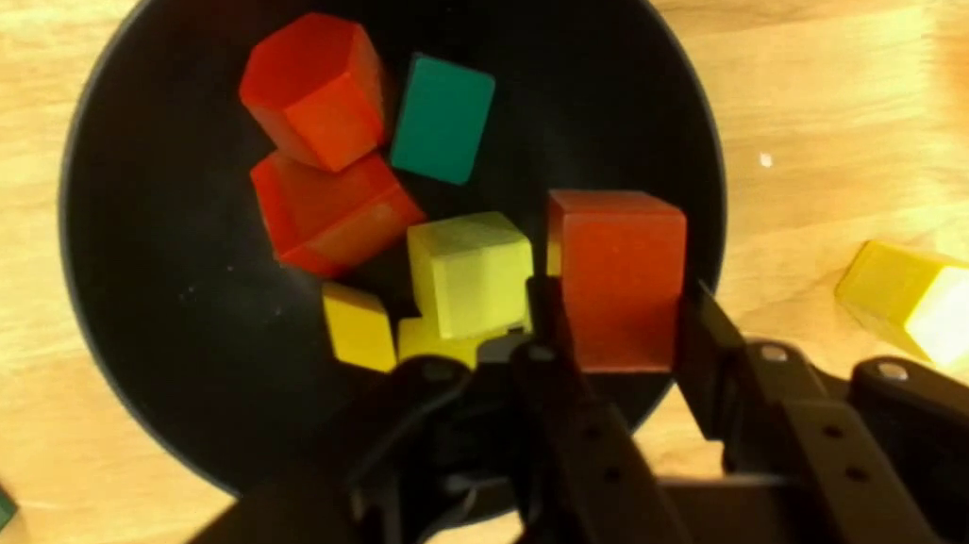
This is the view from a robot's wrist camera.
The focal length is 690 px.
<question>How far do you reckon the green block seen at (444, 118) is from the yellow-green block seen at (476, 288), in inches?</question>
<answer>2.0</answer>
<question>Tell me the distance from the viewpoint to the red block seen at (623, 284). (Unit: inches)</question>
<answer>6.2</answer>
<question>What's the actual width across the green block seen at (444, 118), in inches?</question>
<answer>1.0</answer>
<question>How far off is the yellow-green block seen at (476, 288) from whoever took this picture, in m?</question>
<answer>0.210</answer>
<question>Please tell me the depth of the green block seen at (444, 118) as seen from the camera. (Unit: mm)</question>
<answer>201</answer>
